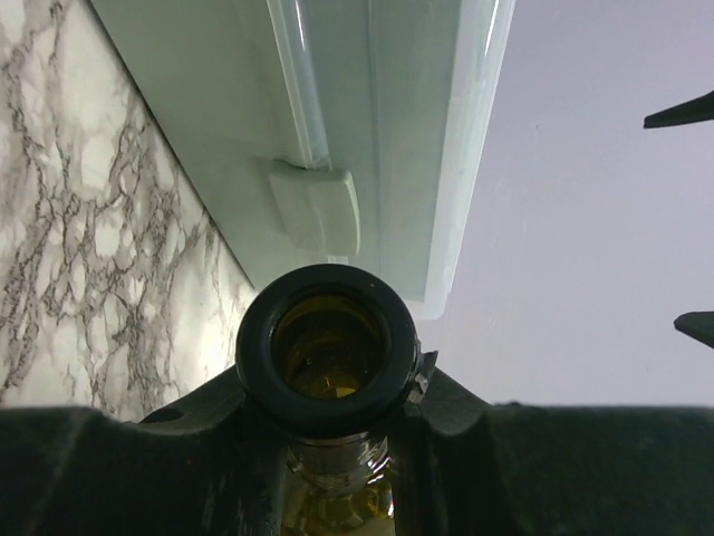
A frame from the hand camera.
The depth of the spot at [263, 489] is 8 centimeters.
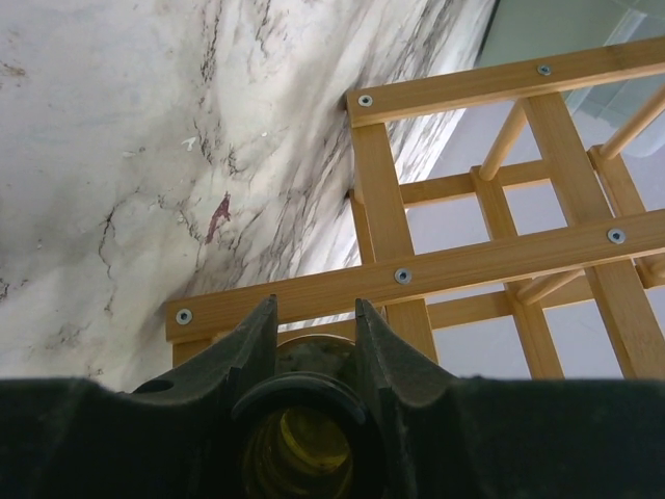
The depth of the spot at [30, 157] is 10 centimeters.
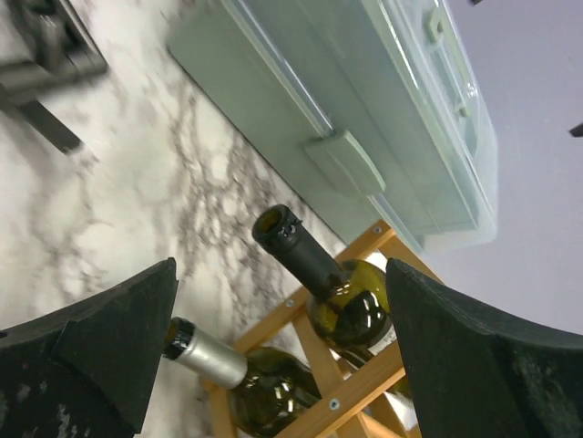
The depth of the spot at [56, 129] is 24 centimeters.
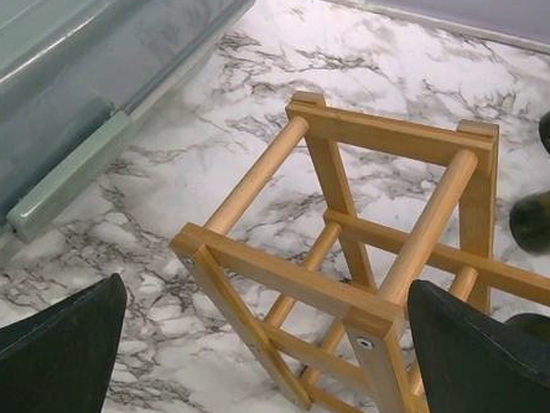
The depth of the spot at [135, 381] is 37 centimeters.
